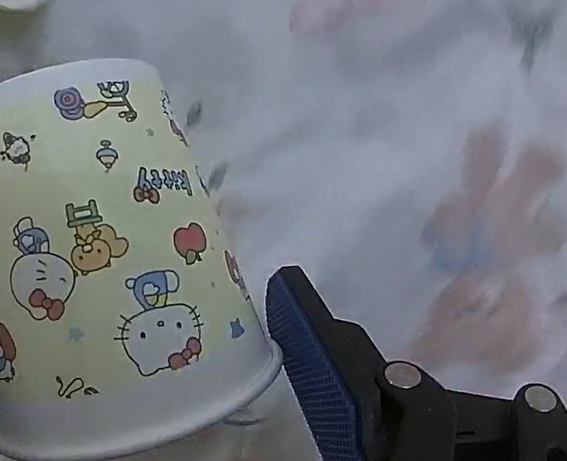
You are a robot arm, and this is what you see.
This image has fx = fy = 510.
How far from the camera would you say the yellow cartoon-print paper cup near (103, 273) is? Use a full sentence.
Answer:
The picture puts the yellow cartoon-print paper cup near (103, 273) at a depth of 81 mm.
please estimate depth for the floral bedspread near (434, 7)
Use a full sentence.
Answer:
The distance from the camera to the floral bedspread near (434, 7) is 161 mm.
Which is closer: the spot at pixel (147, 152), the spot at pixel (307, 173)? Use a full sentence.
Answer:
Out of the spot at pixel (147, 152) and the spot at pixel (307, 173), closest to the camera is the spot at pixel (147, 152).
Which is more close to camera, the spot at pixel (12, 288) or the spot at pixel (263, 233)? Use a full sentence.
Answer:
For the spot at pixel (12, 288) versus the spot at pixel (263, 233), closer to the camera is the spot at pixel (12, 288).
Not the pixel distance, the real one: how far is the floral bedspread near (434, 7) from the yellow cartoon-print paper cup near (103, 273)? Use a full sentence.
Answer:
The straight-line distance between the floral bedspread near (434, 7) and the yellow cartoon-print paper cup near (103, 273) is 143 mm.
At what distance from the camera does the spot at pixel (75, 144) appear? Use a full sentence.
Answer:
From where the picture was taken, the spot at pixel (75, 144) is about 82 mm away.
